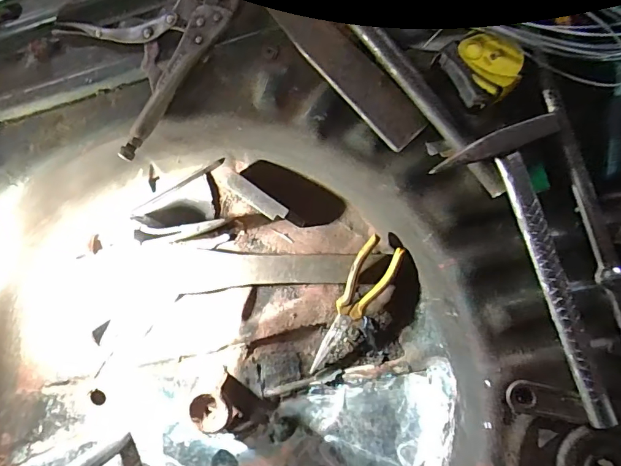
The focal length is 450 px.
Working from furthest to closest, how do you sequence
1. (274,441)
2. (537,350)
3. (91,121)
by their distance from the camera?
1. (274,441)
2. (91,121)
3. (537,350)

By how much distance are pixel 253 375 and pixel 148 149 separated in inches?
12.61

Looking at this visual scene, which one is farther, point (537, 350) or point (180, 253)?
point (180, 253)

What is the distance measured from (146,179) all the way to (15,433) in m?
0.390

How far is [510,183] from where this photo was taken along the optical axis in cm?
41.2

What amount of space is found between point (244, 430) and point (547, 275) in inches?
16.02

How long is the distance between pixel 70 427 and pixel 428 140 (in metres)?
0.618

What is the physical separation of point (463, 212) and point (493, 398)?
18.5 centimetres

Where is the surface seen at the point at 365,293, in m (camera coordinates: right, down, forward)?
(0.070, 0.078, 0.582)

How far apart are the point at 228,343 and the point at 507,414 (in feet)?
1.070

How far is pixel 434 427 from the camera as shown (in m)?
0.557

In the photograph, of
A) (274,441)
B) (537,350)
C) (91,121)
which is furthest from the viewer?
(274,441)

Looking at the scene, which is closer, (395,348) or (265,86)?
(265,86)

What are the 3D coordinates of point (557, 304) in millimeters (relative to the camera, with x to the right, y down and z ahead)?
(219, 64, 408)

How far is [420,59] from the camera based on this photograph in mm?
442

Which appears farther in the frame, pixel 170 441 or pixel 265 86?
pixel 170 441

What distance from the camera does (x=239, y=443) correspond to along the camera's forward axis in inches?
23.00

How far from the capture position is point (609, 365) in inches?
17.30

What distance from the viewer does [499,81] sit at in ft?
1.327

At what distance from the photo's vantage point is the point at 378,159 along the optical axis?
0.461 m

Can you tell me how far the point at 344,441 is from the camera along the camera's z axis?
0.577 meters

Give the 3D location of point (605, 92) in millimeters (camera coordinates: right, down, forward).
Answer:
(264, -126, 414)

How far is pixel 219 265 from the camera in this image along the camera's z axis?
23.77 inches
